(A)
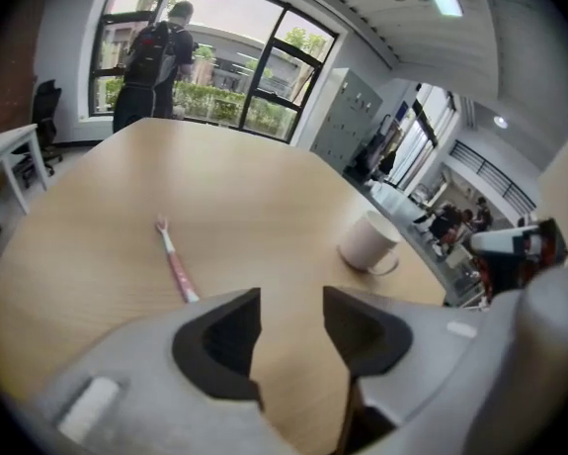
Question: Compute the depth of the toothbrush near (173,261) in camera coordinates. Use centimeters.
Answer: 15 cm

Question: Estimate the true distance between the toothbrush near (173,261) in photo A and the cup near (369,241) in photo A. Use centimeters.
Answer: 28 cm

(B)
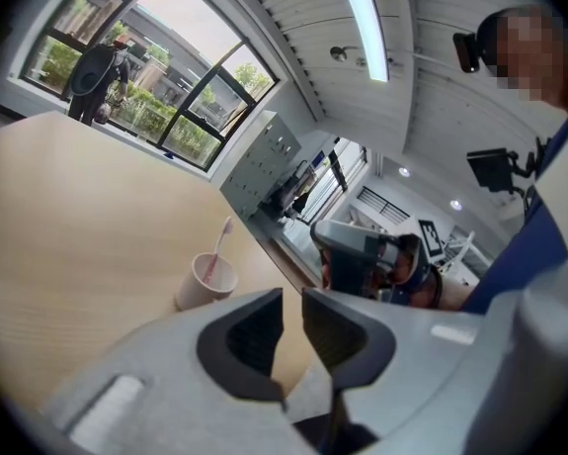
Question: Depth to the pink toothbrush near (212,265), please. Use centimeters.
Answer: 23 cm

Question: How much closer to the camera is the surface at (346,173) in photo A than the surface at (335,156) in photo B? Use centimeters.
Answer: 134 cm

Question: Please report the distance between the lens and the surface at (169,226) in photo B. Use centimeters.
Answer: 34 cm

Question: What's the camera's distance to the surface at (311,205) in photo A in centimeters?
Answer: 37 cm

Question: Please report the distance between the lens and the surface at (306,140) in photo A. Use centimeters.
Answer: 197 cm

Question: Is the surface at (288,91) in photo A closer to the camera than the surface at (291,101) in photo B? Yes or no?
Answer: yes

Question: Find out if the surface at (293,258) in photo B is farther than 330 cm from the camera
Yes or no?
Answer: no

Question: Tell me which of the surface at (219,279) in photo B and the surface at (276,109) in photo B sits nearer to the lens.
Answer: the surface at (219,279) in photo B

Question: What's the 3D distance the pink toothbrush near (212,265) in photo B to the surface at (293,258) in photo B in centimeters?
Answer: 220 cm

